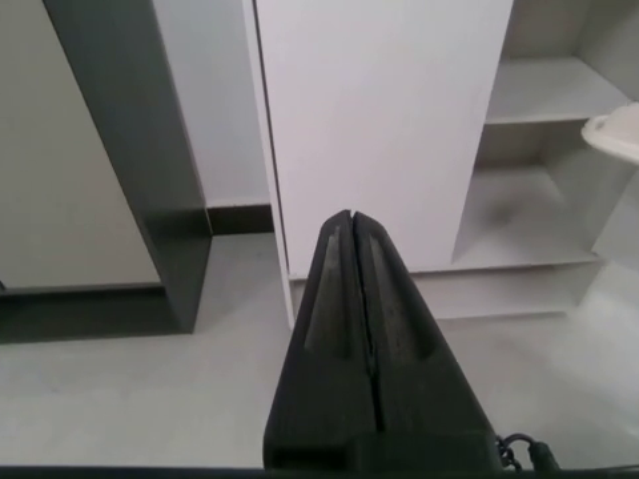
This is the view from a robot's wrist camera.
between the floor at (x=92, y=386) and the point at (x=623, y=212) which is further from camera The floor at (x=92, y=386).
Roughly how far is the point at (x=171, y=281) from the point at (x=56, y=181) in the actual scene? (Unit: centimetres) 20.6cm.
Checking: how far is the point at (x=195, y=120) from my camera right now? (Unit: centimetres) 74.1cm.
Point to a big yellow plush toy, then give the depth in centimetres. I can't tell, because I don't see any big yellow plush toy.
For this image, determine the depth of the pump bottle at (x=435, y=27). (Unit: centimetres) I don't see the pump bottle anywhere in the frame.
